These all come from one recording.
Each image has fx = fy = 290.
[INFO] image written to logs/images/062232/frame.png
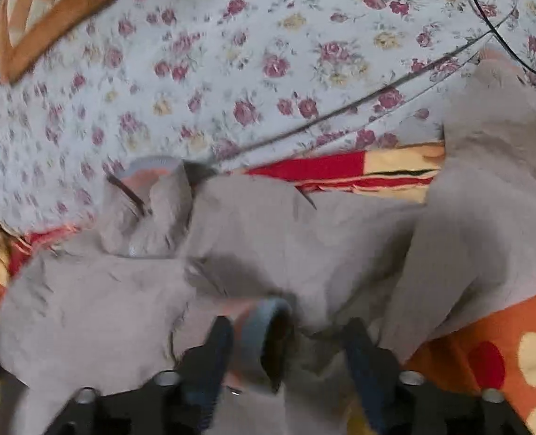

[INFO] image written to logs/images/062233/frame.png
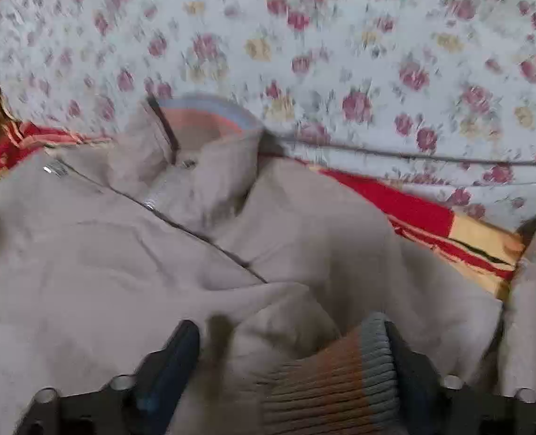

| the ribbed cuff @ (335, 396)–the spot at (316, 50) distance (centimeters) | 25.8 |
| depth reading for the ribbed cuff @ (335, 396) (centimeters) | 8.4 |
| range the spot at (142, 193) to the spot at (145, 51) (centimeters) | 18.0 |
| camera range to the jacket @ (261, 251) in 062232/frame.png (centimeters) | 21.3 |
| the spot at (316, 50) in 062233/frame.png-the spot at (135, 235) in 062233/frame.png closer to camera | spot at (135, 235) in 062233/frame.png |
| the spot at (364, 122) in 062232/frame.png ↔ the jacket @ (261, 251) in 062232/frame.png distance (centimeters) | 17.8 |
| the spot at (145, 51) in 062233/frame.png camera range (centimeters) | 27.2 |
